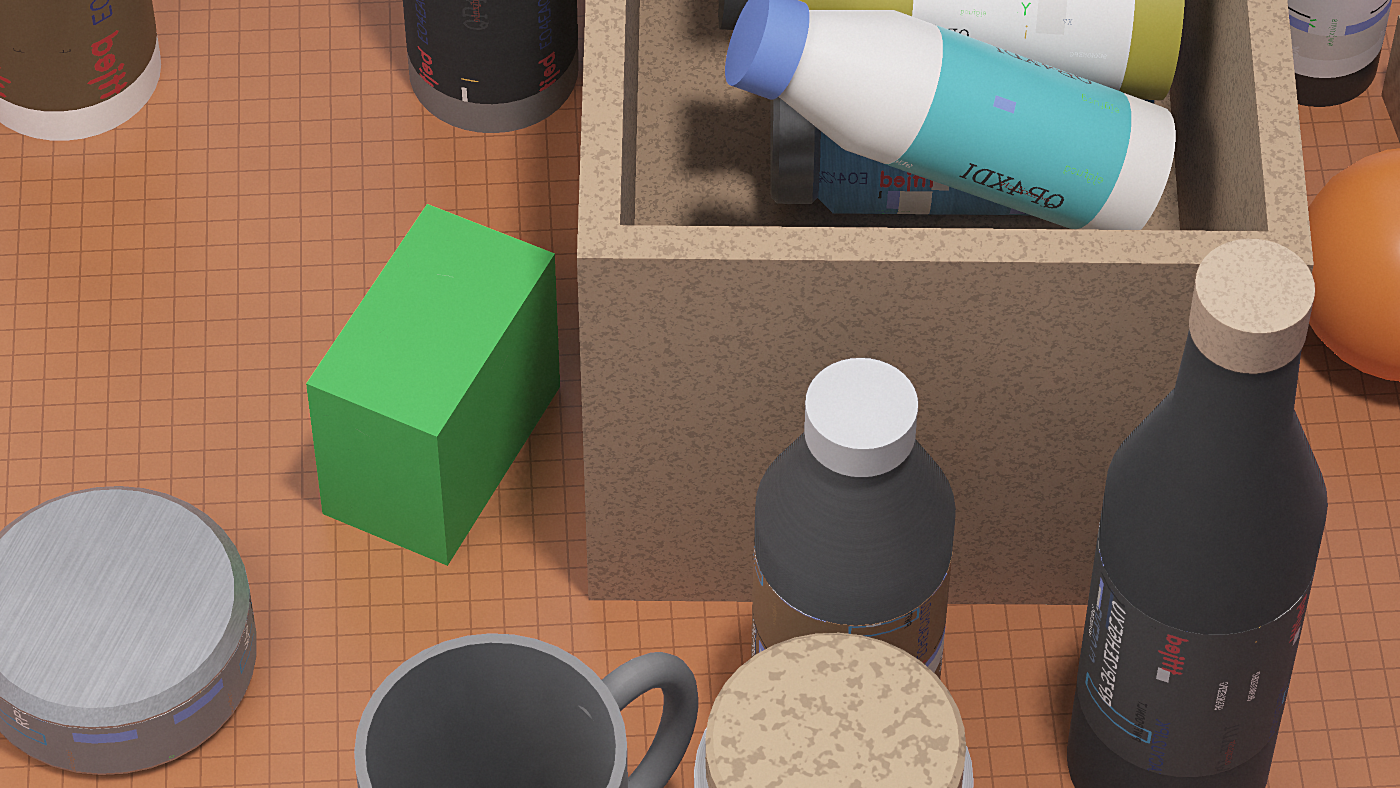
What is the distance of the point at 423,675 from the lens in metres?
1.122

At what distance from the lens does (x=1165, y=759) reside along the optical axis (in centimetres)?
116.8

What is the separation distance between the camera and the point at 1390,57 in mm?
1359

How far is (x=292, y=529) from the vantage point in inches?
50.06

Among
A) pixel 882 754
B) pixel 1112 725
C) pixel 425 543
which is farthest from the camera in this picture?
pixel 425 543

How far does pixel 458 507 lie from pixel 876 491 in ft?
0.620

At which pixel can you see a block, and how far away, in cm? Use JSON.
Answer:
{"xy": [435, 383], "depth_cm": 122.0}

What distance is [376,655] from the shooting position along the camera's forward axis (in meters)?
1.245

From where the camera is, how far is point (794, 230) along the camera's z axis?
112.5 cm

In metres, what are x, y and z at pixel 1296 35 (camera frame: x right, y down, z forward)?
(0.195, -0.117, 1.348)

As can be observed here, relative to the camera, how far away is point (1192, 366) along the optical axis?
3.463 ft

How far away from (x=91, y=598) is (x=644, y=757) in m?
0.172

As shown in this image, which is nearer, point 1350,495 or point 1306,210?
point 1306,210

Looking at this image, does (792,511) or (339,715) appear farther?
(339,715)

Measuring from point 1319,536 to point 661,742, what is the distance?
0.201 meters

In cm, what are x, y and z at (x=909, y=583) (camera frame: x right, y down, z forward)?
(5.7, 5.2, 112.6)

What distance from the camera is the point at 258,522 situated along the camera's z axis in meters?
1.273

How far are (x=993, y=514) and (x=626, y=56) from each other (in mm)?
174
